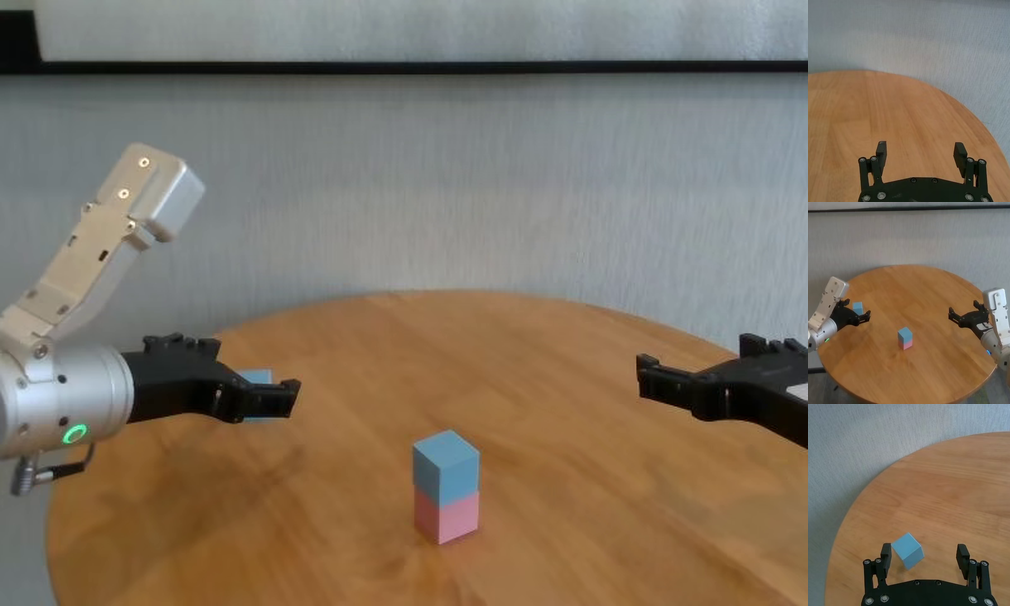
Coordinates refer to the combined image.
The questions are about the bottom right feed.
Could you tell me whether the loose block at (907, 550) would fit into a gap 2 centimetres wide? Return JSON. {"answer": false}
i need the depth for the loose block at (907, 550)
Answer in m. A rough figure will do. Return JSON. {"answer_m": 0.21}
